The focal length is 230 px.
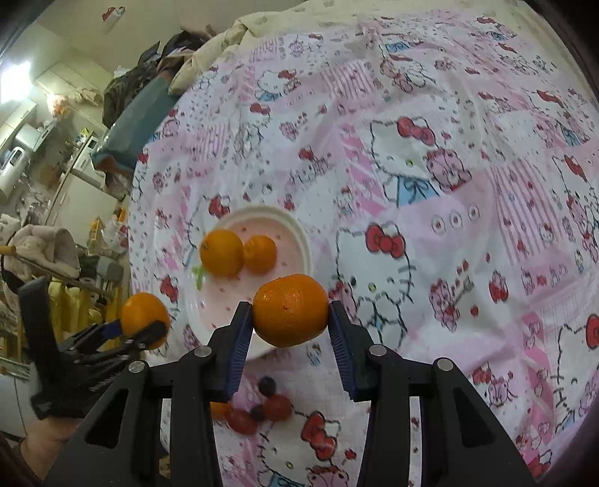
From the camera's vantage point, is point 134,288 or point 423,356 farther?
point 134,288

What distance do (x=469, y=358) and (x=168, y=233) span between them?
0.477 m

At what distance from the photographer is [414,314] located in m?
0.189

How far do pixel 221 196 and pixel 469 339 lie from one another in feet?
1.293

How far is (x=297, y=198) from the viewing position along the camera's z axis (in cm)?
29.8

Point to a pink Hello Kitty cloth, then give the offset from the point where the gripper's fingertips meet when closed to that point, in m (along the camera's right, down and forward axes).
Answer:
(449, 187), offset (0.170, -0.103, 0.069)

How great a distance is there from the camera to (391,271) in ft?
0.676

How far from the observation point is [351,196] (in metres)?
0.254

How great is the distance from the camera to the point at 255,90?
40.1 centimetres

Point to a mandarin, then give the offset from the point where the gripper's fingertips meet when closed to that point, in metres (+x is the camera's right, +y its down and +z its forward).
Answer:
(291, 309), offset (-0.001, -0.007, -0.019)

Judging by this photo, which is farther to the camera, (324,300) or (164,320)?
(164,320)

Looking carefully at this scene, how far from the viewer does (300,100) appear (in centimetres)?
36.5

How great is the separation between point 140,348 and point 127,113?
1.989ft

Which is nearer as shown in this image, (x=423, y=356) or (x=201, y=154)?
(x=423, y=356)

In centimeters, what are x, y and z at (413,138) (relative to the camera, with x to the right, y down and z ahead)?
(15.4, -13.9, 23.5)

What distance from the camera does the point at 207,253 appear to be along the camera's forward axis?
0.280 m

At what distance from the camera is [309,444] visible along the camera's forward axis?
0.172m

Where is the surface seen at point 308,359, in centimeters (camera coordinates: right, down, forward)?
(1.9, 11.5, 22.3)

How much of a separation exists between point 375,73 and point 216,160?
0.335 meters
